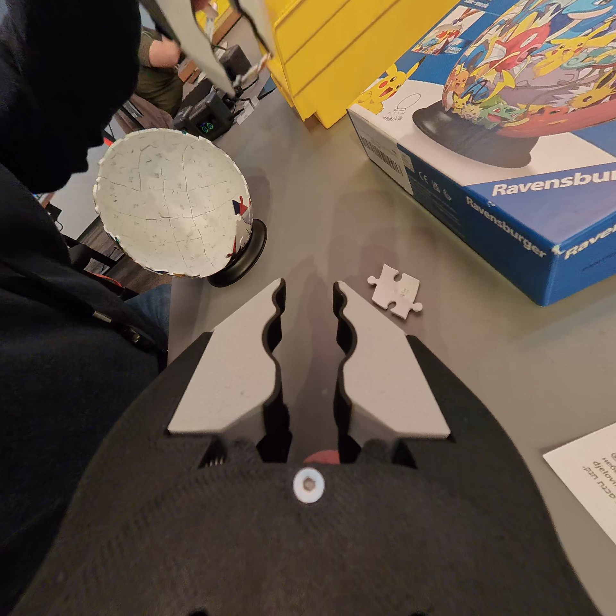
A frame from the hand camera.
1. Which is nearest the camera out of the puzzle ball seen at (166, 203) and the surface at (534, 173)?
The surface at (534, 173)
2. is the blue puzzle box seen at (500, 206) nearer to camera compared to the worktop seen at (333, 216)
Yes
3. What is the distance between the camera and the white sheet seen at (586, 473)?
About 9.4cm
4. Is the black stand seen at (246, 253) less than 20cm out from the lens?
No
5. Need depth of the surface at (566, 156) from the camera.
About 9.8cm
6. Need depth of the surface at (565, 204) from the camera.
About 9.1cm
